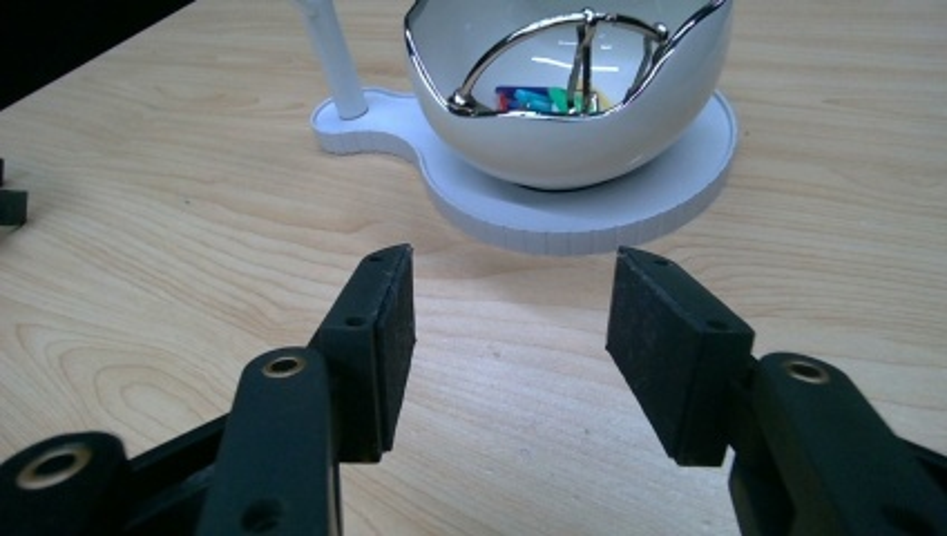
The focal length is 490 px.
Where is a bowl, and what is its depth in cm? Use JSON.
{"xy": [584, 72], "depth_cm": 17.2}
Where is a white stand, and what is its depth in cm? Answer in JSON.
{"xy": [604, 217], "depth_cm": 21.6}
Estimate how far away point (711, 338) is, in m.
0.071
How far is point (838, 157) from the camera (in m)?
0.237
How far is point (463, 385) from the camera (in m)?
0.190
